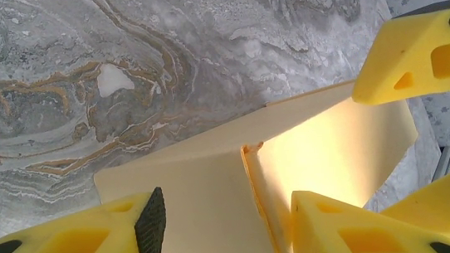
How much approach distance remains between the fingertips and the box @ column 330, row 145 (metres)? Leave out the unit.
0.029

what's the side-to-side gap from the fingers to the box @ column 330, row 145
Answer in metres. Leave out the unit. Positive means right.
0.039

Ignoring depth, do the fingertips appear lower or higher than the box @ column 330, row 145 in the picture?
lower

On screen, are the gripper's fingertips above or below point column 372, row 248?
above

